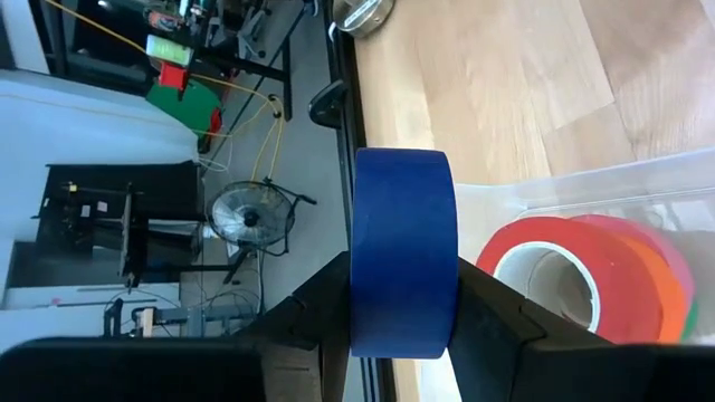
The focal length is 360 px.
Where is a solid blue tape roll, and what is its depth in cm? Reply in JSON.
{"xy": [403, 268], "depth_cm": 8.3}
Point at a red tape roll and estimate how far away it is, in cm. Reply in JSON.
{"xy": [534, 239], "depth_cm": 14.4}
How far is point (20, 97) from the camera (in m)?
3.52
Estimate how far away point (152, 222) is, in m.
3.55
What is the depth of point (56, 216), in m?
2.52
